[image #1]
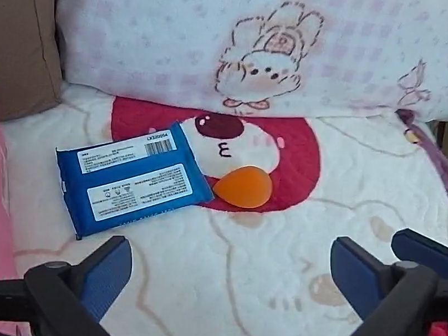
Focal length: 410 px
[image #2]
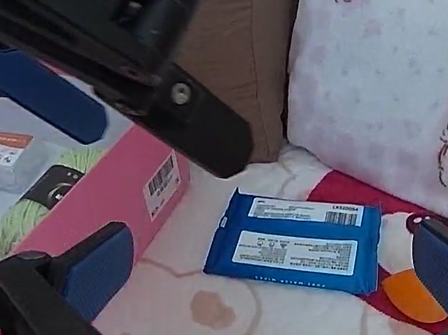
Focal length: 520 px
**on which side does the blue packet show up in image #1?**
left

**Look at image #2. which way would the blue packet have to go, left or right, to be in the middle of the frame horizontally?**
left

